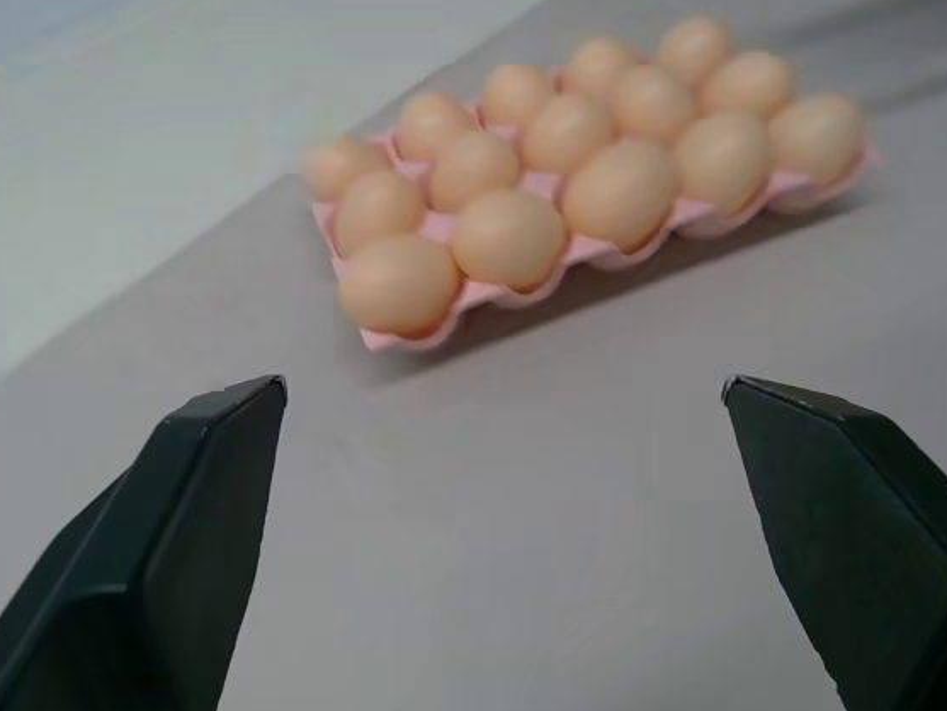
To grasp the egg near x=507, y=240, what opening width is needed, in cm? Around 4.1 cm
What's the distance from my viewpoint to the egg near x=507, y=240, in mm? Around 247 mm
